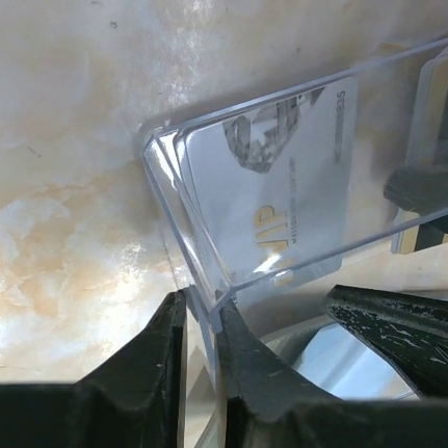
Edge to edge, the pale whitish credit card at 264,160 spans 5.7 centimetres.
